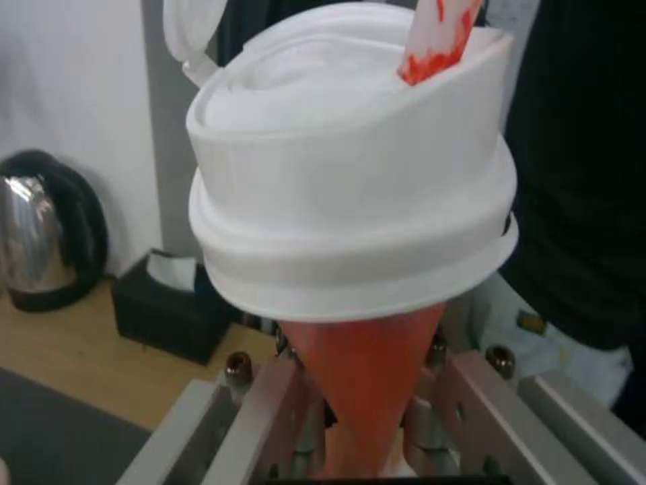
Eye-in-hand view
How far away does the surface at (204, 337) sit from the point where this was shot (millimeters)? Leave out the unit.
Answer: 641
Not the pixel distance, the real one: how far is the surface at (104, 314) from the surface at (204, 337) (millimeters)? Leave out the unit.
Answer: 261
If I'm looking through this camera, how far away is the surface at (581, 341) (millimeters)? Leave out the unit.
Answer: 644
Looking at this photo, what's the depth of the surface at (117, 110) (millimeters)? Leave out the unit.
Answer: 646
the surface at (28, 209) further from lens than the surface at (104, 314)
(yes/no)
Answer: no
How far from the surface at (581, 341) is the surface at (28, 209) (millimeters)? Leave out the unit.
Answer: 1092
